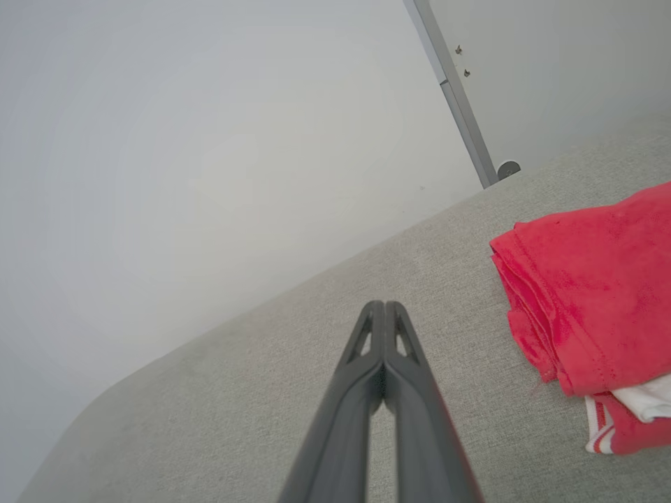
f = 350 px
more remote of the surface at (425, 303) and the surface at (655, 443) ... The surface at (425, 303).
deeper of the surface at (279, 423) and the surface at (312, 154) ... The surface at (312, 154).
distance from camera to the surface at (64, 110) ... 57 cm.
the surface at (461, 241) depth from viewpoint ... 33 cm.
the surface at (147, 455) depth value ... 37 cm.
line length the surface at (312, 154) to the surface at (425, 303) ... 41 cm.
straight-line distance the surface at (461, 241) to the surface at (279, 423) ... 23 cm.
